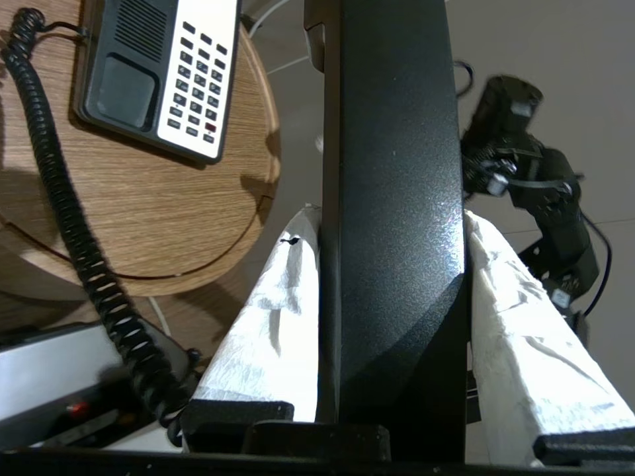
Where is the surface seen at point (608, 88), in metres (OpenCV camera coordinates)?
(0.549, -0.281, 0.761)

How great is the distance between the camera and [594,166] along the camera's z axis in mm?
783

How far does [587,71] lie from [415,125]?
879 mm

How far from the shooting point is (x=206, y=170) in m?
0.532

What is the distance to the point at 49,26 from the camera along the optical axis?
1.306ft

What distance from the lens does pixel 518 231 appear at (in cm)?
87.0

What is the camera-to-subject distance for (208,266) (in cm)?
51.9

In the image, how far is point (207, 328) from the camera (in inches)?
48.93

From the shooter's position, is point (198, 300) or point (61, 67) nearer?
point (61, 67)

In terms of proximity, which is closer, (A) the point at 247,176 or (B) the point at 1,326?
(A) the point at 247,176

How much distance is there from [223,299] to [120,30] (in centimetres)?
96.3

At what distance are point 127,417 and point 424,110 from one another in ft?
2.740

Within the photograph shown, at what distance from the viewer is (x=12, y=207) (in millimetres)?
365

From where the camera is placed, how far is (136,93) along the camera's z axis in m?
0.428

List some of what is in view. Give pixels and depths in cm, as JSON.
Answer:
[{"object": "phone handset", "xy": [392, 199], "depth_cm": 10.6}]

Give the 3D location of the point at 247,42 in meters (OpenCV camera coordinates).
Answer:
(-0.094, -0.266, 0.591)

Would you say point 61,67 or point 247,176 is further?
point 247,176

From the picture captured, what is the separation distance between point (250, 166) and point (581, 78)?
0.664 m
